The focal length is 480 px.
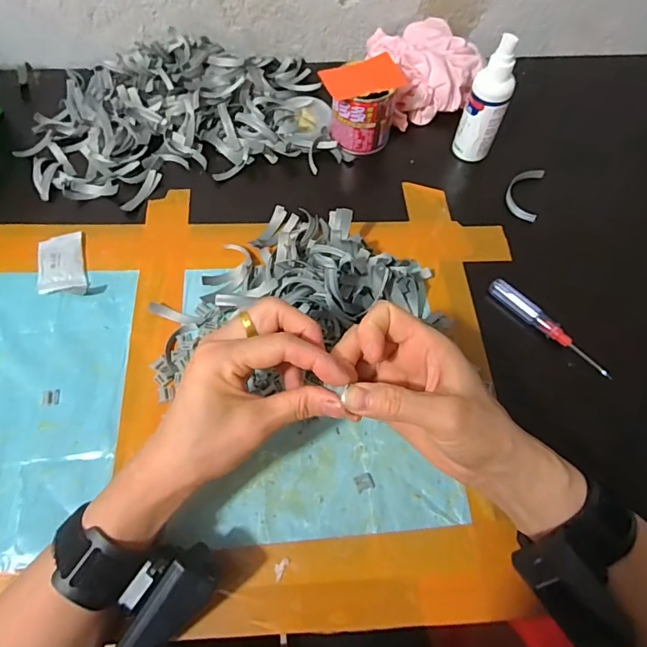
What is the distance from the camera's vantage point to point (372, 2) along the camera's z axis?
0.55m

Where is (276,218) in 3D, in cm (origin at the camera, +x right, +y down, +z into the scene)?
(-4.6, -10.5, 47.4)

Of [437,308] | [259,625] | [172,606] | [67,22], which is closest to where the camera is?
[172,606]

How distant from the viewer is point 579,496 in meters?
0.30

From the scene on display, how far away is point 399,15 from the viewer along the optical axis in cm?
56.2

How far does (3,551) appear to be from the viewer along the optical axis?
1.103 ft

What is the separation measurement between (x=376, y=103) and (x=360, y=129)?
3.2 cm

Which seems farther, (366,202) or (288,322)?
(366,202)

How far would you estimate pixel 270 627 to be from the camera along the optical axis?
0.33m

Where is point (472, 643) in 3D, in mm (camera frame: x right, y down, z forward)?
(243, 520, 817)

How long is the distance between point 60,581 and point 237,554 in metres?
0.11

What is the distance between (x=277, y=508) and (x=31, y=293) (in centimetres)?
29.0

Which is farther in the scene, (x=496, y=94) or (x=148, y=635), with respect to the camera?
(x=496, y=94)

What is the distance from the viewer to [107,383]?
0.40 metres

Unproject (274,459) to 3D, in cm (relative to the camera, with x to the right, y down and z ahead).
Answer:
(-3.8, 10.3, 37.4)

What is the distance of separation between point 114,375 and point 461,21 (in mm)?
558

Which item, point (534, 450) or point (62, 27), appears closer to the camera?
point (534, 450)

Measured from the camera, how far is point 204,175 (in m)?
0.50

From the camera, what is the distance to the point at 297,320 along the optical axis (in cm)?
29.9

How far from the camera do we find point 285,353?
278 millimetres

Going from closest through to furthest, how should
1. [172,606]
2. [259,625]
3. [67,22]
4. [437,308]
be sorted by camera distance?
[172,606] < [259,625] < [437,308] < [67,22]

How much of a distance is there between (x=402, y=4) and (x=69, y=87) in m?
0.40

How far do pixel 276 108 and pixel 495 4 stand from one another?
290 millimetres
